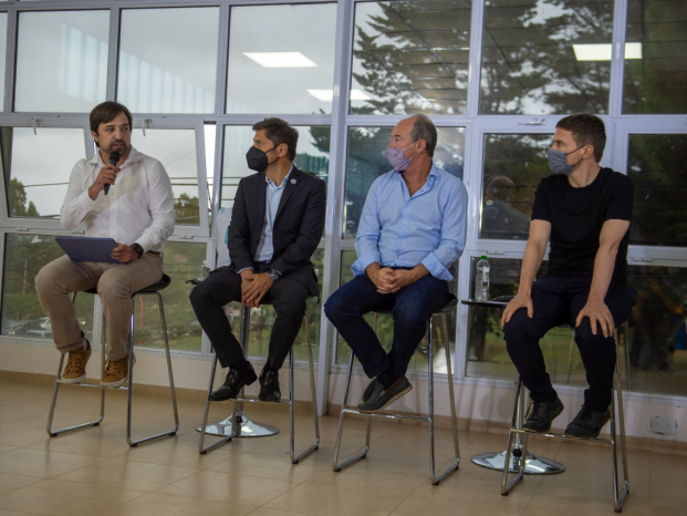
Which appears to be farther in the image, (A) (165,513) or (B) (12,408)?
(B) (12,408)

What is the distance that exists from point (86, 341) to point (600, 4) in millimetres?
3294

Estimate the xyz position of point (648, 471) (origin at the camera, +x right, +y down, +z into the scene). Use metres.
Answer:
(1.41, 0.99, 3.60)

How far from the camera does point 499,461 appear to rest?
11.8ft

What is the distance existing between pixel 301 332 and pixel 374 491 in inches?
72.8

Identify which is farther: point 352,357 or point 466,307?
point 466,307

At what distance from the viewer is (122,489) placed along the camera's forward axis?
2.87 metres

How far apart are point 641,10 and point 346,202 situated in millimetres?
1965

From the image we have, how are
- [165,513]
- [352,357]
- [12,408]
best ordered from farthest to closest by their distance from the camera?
[12,408]
[352,357]
[165,513]

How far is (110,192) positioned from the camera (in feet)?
13.1

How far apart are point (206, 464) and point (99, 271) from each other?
1.13m

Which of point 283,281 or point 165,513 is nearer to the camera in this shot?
point 165,513

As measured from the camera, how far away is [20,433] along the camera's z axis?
12.2 feet

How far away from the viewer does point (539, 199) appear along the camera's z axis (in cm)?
336

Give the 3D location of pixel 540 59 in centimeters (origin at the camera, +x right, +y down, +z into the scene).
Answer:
(112, -113, 442)

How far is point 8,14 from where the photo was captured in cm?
538

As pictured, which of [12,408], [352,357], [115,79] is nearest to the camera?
[352,357]

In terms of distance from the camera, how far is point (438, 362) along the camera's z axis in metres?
4.58

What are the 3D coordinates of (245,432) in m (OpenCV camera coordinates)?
(-0.50, 0.89, 3.96)

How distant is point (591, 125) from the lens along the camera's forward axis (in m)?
3.27

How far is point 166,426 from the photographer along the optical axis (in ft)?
13.3

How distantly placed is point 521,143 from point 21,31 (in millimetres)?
3518

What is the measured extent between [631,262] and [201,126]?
2.71 m
